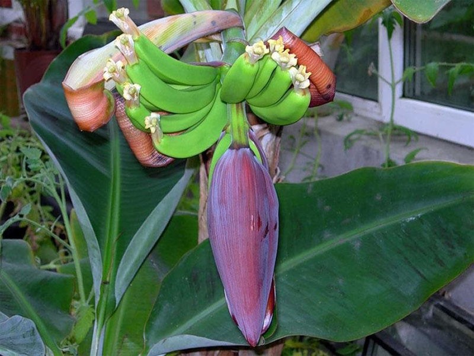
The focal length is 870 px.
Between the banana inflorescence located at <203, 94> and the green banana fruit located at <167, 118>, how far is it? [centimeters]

roughly 5.1 cm

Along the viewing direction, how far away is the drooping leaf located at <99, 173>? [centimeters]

roughly 141.7 cm

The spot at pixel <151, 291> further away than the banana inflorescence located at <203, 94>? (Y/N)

Y

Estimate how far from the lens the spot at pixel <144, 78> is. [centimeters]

roughly 92.5 cm

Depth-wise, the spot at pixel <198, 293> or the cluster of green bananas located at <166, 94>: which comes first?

the cluster of green bananas located at <166, 94>

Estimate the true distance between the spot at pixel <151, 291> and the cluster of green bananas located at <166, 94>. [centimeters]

roughly 61.7 cm

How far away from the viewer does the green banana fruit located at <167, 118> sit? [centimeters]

roughly 99.2 cm

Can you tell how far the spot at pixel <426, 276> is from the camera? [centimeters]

roughly 120.7 cm

